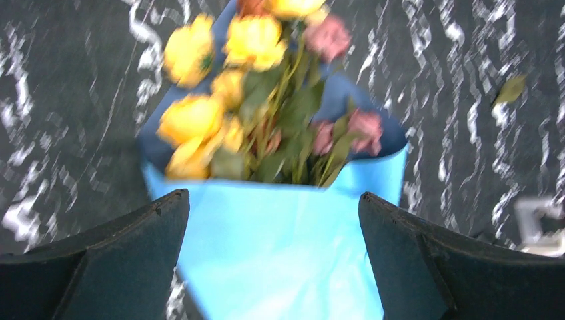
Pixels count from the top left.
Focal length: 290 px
Of point column 364, row 223 and point column 399, row 73, the one in front from the camera's view is point column 364, row 223.
The distance separating point column 545, row 150 and point column 408, row 120 is roughly 26.1 centimetres.
The distance between the lens and point column 408, row 120 is 37.8 centimetres.
In this photo, of point column 426, row 133 and point column 293, row 211, the one closer to the camera is point column 293, row 211.
The distance from the camera to point column 545, row 150 comes out to 44.7 centimetres.
Point column 196, row 82 sits 30.1 centimetres from the camera.
